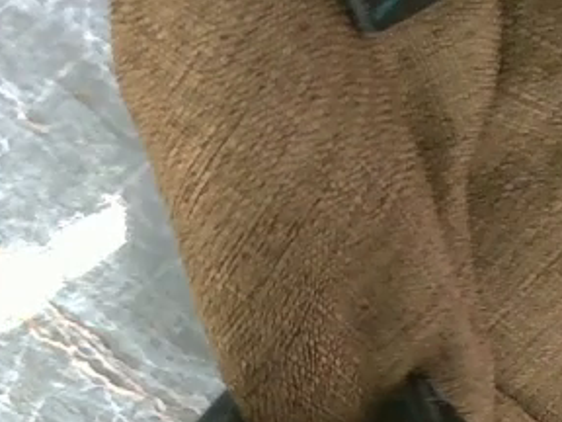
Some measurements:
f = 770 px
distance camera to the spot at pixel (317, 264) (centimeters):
12
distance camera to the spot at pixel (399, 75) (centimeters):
12
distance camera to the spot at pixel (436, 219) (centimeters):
12
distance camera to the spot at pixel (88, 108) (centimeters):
13
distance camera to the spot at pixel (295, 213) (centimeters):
11
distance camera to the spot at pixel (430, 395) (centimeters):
13
